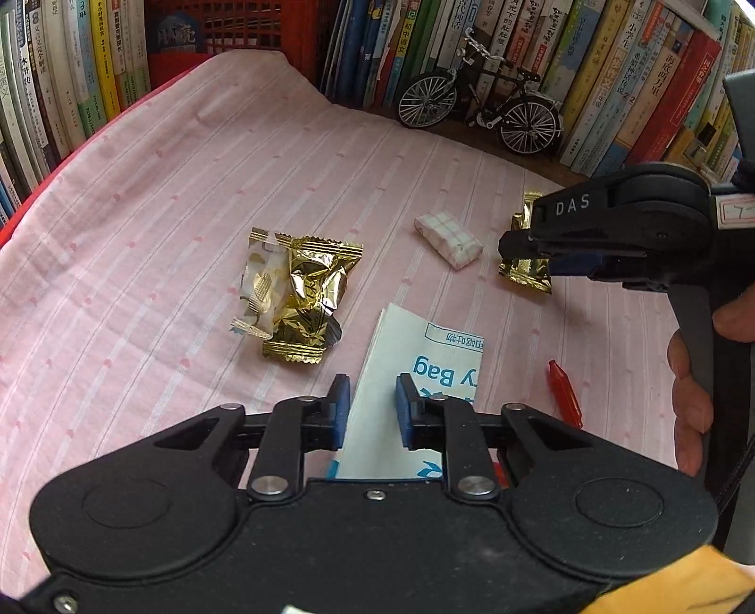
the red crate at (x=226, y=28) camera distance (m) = 0.264
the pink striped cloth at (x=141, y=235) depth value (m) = 0.200
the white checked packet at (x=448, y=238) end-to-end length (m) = 0.044
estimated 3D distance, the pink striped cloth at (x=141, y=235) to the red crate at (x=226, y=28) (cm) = 24.7
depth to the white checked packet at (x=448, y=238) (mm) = 221
